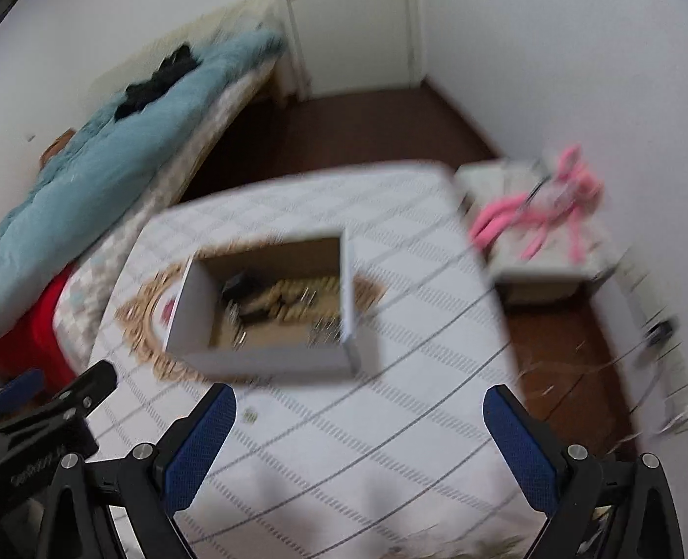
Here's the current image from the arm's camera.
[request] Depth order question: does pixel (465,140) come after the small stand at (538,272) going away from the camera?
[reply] yes
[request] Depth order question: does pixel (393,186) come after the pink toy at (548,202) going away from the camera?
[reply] no
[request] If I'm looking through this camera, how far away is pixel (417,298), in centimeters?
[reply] about 31.9 cm
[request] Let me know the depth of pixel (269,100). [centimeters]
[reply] about 199.4 cm
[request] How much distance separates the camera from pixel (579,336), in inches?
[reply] about 25.9 in
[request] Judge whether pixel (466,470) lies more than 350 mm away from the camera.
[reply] no
